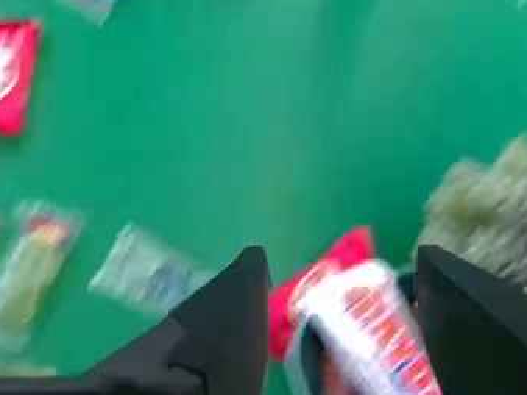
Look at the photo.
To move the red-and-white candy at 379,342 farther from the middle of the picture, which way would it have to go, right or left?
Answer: Right.
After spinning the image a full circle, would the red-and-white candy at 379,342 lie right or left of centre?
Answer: Right.
